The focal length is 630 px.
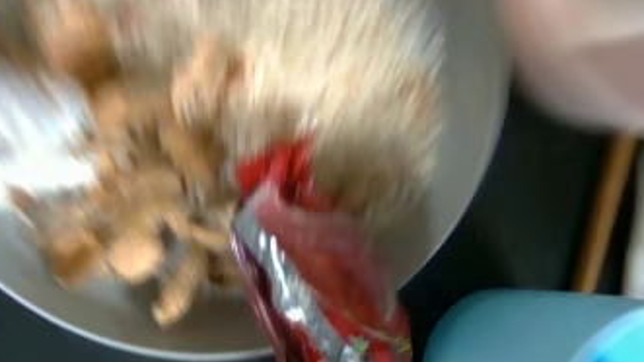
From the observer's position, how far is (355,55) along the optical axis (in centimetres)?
22.0

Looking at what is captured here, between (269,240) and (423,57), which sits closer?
(269,240)

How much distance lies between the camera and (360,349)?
0.155 m

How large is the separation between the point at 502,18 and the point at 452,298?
0.104m

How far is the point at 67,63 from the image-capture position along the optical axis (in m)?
0.186

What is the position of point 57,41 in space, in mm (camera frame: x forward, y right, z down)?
(187, -78, -41)

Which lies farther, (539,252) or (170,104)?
(539,252)

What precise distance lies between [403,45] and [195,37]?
7.6cm

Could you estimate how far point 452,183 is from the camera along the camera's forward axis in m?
0.226

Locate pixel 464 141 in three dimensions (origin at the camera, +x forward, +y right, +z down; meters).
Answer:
(0.228, 0.051, -0.014)

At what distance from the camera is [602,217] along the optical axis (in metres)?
0.256

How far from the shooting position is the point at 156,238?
7.77 inches

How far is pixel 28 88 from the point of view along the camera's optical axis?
0.605 feet

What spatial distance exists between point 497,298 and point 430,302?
26 mm

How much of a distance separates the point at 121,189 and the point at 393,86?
100mm

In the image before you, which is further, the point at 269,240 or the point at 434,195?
the point at 434,195

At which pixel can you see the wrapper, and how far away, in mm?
[327, 318], 157 mm

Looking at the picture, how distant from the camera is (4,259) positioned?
0.592 ft
